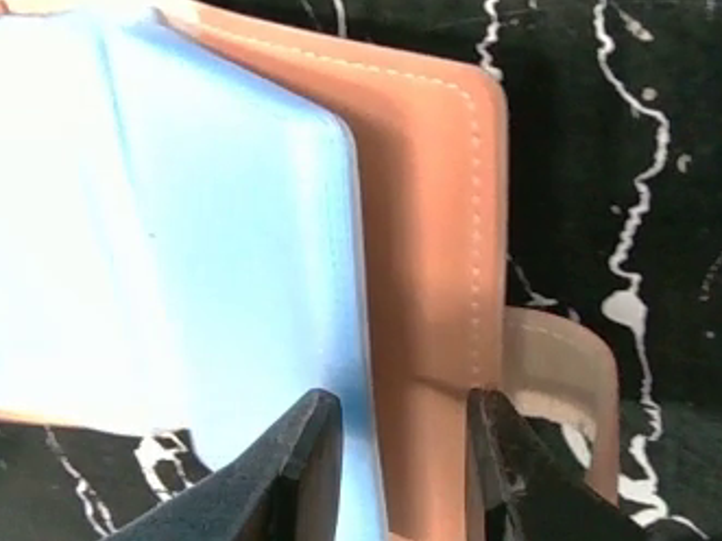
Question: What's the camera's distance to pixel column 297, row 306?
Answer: 152 millimeters

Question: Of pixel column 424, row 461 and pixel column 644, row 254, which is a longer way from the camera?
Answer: pixel column 424, row 461

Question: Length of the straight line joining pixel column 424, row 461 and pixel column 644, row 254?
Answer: 55 millimeters

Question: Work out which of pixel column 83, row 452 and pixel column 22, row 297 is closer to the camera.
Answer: pixel column 22, row 297

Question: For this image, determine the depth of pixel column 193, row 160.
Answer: 158 millimeters

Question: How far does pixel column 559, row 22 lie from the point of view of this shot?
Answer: 131 millimeters

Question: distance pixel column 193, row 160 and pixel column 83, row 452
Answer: 144 millimeters

